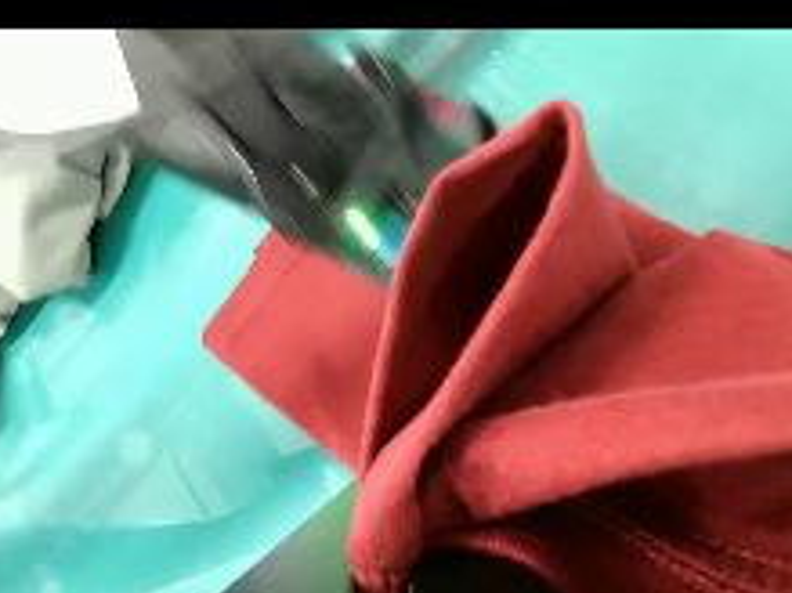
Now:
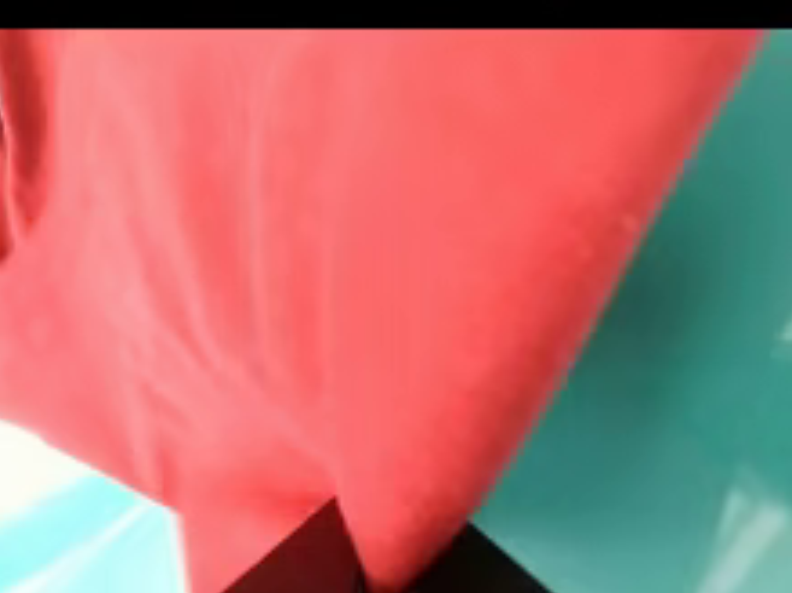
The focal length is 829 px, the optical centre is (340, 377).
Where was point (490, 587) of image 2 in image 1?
on the gripper
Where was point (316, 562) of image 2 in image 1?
on the gripper
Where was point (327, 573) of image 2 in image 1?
on the gripper
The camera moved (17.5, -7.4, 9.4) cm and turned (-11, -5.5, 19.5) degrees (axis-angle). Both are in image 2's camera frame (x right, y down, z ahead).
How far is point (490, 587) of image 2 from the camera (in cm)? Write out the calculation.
Match in image 1: it moves with the camera, so can't triangulate
Estimated depth ≈ 11.5 cm
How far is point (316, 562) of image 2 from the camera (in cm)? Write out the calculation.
Match in image 1: it moves with the camera, so can't triangulate
Estimated depth ≈ 12.6 cm
